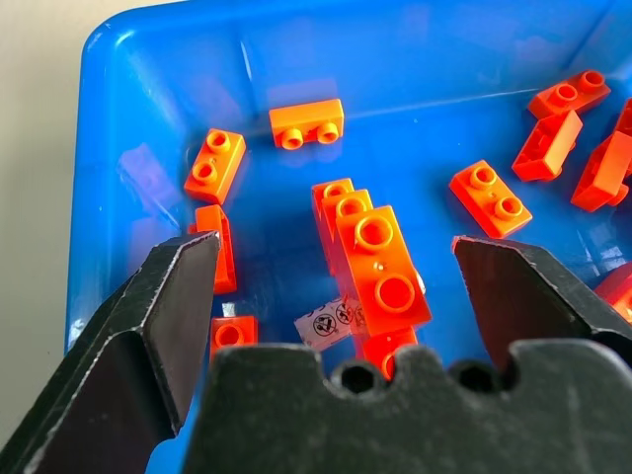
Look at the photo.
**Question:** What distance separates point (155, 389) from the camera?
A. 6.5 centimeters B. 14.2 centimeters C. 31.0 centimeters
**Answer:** A. 6.5 centimeters

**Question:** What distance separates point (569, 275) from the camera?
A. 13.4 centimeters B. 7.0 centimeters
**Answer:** B. 7.0 centimeters

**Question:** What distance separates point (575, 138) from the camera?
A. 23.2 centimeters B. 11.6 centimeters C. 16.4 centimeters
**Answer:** C. 16.4 centimeters

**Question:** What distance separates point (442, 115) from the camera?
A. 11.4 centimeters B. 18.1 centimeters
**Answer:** B. 18.1 centimeters

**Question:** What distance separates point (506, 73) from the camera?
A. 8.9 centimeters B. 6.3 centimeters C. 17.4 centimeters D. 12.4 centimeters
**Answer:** C. 17.4 centimeters

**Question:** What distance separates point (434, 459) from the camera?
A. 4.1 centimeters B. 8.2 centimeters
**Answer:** A. 4.1 centimeters

